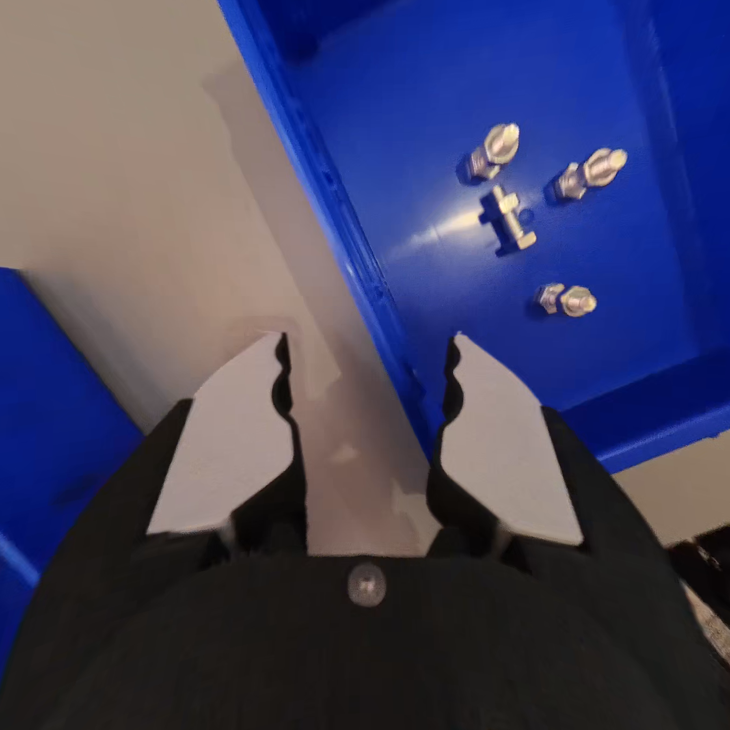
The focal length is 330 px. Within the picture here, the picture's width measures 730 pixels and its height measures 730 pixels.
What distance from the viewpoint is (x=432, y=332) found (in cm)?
21.4

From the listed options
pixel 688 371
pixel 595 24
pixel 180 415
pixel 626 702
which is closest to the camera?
pixel 626 702

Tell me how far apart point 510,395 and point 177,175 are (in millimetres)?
219

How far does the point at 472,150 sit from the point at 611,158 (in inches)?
2.76

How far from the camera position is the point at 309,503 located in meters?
0.248

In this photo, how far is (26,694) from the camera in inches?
1.70

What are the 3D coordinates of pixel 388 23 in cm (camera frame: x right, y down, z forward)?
(1.3, -18.4, 17.2)

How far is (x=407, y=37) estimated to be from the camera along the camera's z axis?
0.570 ft

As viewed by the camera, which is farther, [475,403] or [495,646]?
[475,403]

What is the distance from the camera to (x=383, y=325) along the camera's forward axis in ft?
0.393

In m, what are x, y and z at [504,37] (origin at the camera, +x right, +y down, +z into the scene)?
(0.076, -0.178, 0.173)

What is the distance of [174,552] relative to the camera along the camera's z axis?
0.057 meters

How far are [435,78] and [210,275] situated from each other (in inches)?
6.82

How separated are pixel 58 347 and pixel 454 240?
254 millimetres

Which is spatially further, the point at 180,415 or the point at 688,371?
the point at 688,371

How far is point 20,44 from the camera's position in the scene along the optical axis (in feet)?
0.588

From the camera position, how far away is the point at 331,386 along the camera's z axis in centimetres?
22.5

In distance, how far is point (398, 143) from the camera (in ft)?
0.612

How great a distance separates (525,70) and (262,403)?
0.744 feet

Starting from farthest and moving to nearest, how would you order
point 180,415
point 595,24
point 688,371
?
point 688,371
point 595,24
point 180,415

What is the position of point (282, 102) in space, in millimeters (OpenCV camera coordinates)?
(-26, -84, 103)

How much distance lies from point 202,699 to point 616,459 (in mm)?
211

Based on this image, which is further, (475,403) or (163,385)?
(163,385)
